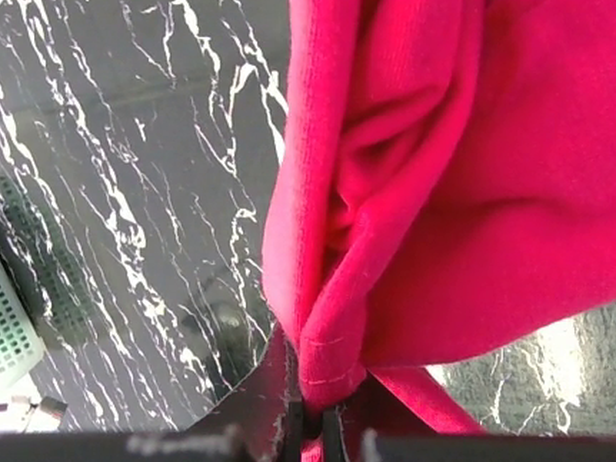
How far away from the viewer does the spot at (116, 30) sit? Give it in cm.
approx. 36.5 centimeters
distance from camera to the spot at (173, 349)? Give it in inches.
approx. 19.3 inches
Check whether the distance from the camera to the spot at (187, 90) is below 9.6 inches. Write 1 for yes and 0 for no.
0
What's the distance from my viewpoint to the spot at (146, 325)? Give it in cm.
approx. 50.6 centimeters
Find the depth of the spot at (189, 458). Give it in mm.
approx. 33 millimeters
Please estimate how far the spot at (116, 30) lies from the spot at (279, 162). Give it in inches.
approx. 5.9 inches
